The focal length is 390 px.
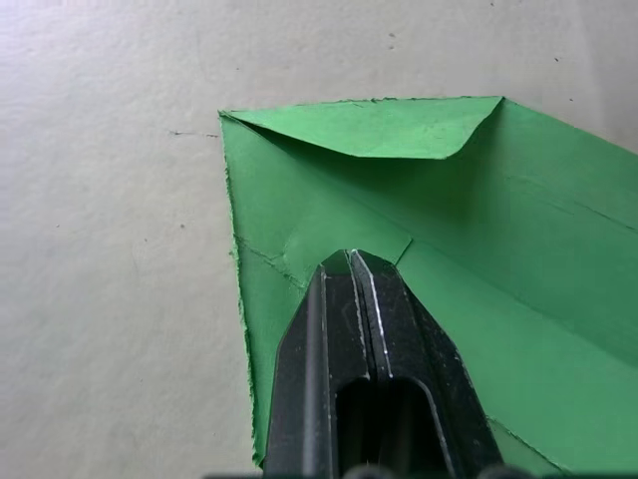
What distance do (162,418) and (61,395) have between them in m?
0.023

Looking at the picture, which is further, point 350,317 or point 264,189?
point 264,189

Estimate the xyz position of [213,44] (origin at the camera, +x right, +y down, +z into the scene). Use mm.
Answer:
(-39, -70, 142)

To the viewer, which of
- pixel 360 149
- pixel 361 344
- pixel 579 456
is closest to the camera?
pixel 361 344

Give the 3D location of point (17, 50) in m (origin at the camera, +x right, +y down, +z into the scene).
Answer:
(-0.100, -0.062, 0.129)

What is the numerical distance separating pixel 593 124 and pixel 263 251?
0.138m

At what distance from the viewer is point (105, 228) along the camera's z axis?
4.09 inches

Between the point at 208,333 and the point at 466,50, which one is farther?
the point at 466,50

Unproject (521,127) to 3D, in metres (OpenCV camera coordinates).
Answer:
(0.069, -0.038, 0.132)

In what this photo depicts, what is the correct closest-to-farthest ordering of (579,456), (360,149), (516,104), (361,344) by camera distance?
1. (361,344)
2. (579,456)
3. (360,149)
4. (516,104)

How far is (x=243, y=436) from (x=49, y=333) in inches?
2.02

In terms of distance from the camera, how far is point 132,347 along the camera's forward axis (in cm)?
9.1

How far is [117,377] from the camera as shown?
0.088 m

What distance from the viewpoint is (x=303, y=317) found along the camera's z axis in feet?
0.234

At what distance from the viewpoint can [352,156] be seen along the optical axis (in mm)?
115

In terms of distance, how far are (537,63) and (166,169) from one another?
154 mm

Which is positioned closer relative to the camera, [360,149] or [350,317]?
[350,317]

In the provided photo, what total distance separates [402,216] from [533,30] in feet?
0.423

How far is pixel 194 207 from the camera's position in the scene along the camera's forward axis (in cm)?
10.9

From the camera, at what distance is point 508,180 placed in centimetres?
12.3

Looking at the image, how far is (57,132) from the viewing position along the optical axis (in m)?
0.116

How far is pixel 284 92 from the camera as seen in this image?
13.4cm

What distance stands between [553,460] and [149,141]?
0.136 m
